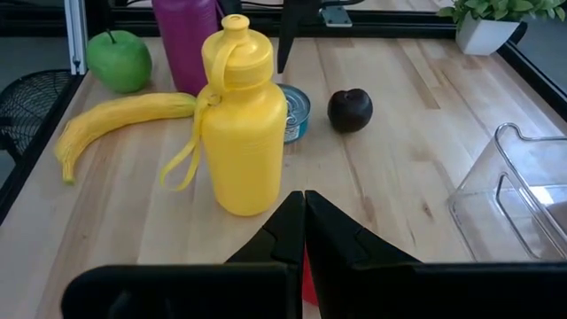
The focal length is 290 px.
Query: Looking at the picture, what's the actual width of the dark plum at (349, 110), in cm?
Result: 5.5
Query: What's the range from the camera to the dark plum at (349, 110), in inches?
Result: 14.1
